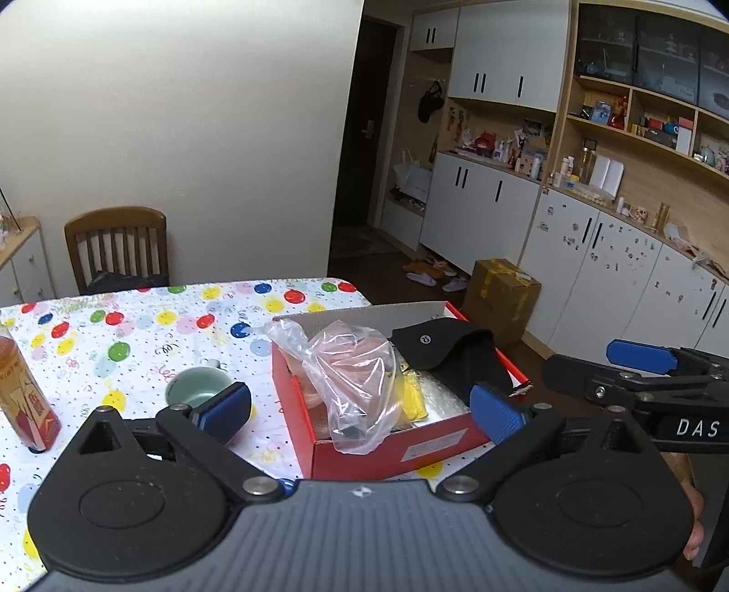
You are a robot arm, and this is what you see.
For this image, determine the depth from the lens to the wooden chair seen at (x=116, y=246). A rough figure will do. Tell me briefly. Around 1050 mm.
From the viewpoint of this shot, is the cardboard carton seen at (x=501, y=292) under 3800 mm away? Yes.
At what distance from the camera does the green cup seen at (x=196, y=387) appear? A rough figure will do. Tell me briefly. About 375 mm.
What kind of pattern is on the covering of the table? Colourful balloon-like dots on white
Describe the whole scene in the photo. A gripper with dark jaws reaches over a table in a room, where an open red box holds a clear plastic bag and some black material, with a green cup nearby. A wooden chair stands behind the table against a plain pale wall. On the right, white cabinets and wooden shelves full of small items line the room, with a cardboard box and some shoes on the floor.
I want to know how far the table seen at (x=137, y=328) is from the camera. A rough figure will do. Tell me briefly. About 511 mm from the camera.
